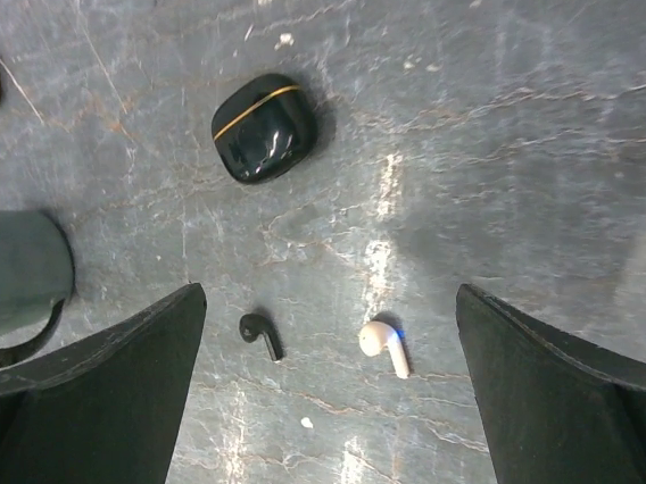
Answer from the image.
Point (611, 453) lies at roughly 0.066m from the camera.
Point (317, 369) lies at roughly 0.240m from the camera.
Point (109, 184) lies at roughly 0.295m from the camera.
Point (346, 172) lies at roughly 0.211m from the camera.
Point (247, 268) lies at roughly 0.251m from the camera.
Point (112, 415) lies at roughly 0.090m from the camera.
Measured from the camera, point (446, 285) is 0.197m away.
